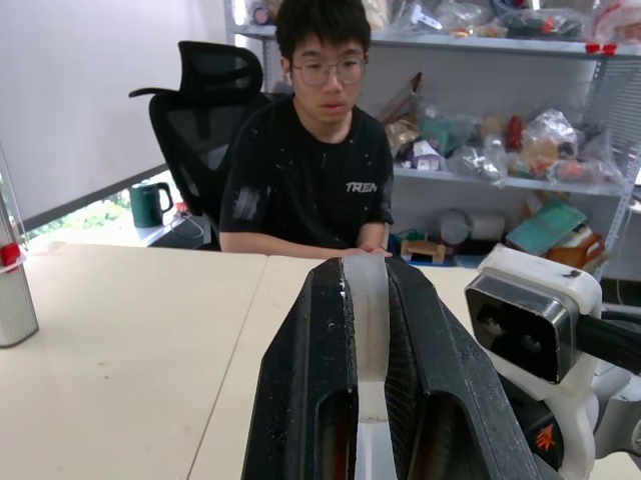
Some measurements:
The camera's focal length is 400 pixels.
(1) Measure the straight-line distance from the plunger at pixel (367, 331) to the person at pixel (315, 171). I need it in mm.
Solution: 839 mm
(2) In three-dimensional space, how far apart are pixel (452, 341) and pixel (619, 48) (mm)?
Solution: 1550 mm
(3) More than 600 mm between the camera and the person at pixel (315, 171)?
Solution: yes
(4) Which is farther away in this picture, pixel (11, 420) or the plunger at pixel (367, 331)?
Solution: pixel (11, 420)
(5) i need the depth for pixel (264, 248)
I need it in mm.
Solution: 845 mm
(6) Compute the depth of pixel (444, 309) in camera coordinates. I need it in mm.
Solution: 79 mm
